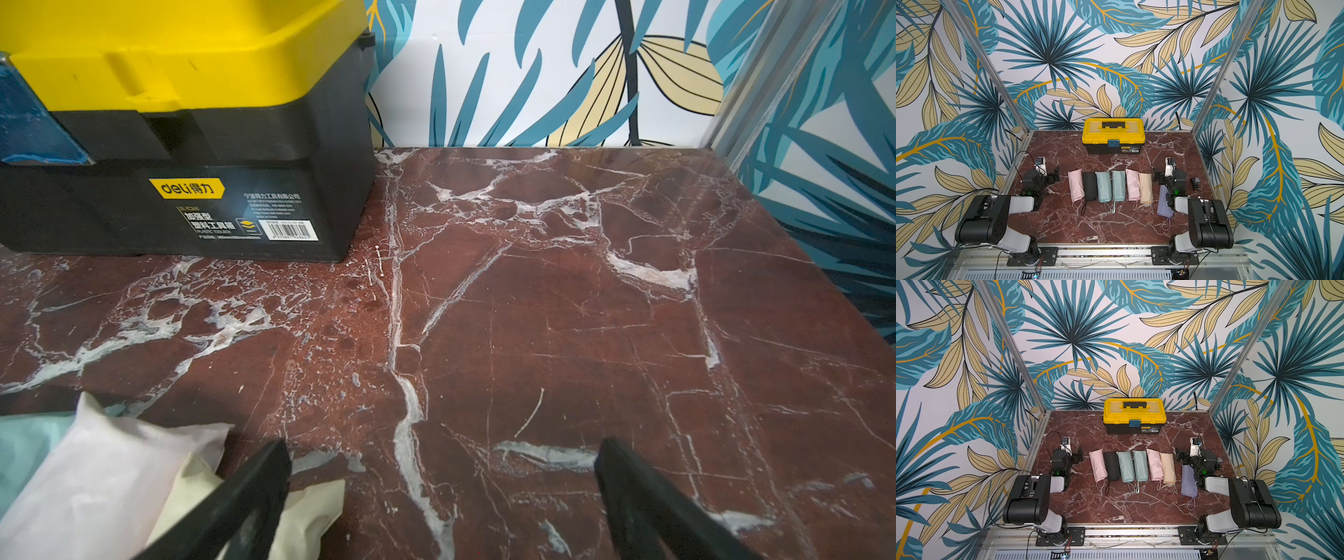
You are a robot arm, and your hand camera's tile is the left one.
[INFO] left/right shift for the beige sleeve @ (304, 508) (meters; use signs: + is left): +0.06
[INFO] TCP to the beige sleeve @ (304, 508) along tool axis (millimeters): 14
